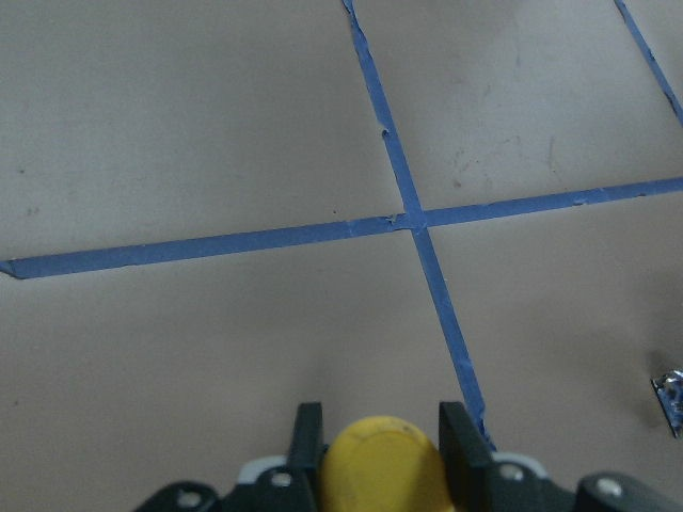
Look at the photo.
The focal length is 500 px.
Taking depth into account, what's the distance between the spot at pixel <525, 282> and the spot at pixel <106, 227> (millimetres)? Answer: Approximately 221 millimetres.
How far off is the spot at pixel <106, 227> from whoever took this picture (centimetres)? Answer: Approximately 23.5 centimetres.
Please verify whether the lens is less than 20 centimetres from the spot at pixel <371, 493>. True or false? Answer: True.
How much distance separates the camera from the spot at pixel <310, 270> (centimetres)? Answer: Approximately 25.1 centimetres.
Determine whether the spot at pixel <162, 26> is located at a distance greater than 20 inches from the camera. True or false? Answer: False.
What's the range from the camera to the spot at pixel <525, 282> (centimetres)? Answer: Approximately 27.9 centimetres.
